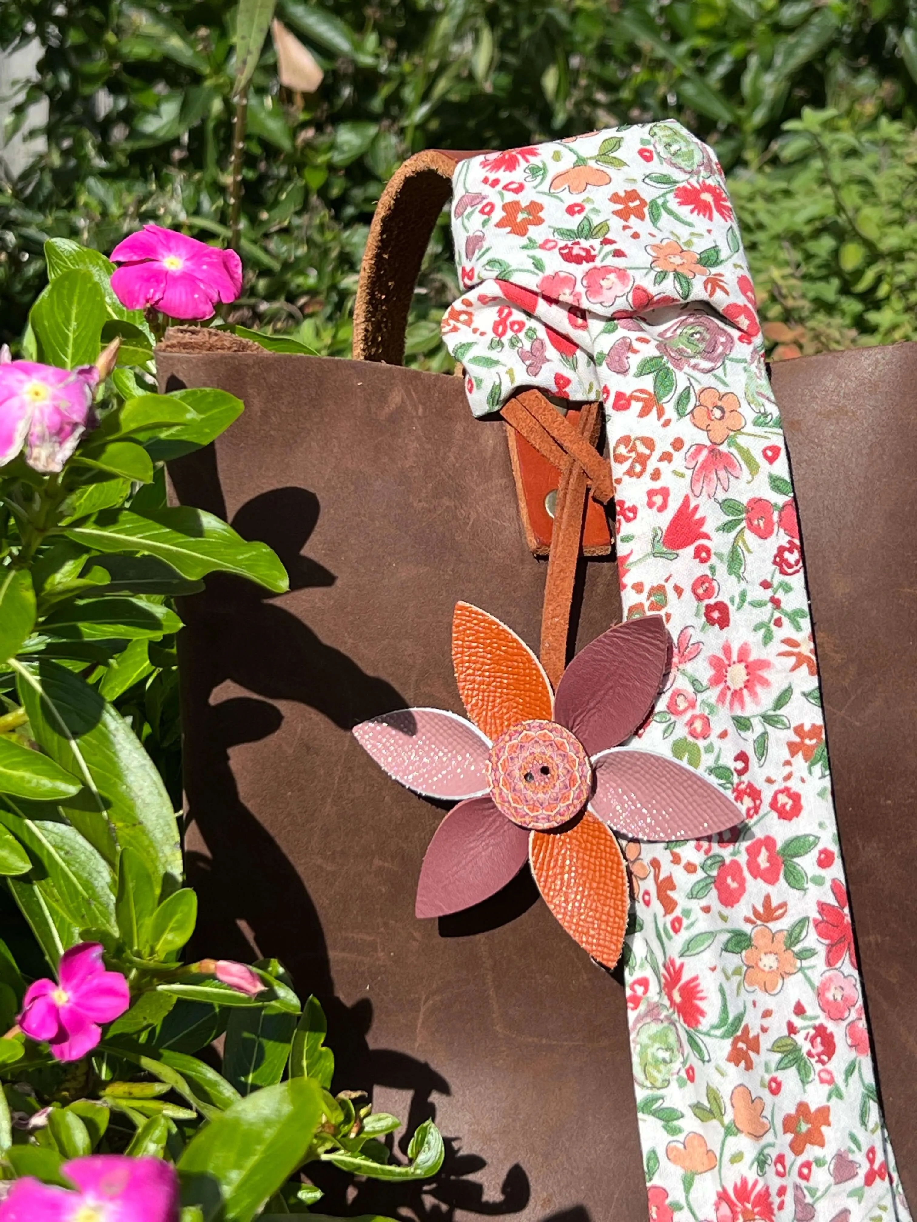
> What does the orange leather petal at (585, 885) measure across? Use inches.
about 1.1 in
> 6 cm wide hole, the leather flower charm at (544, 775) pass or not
nope
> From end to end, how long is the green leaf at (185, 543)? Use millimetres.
about 62 mm
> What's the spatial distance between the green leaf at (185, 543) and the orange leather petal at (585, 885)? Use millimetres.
about 172 mm
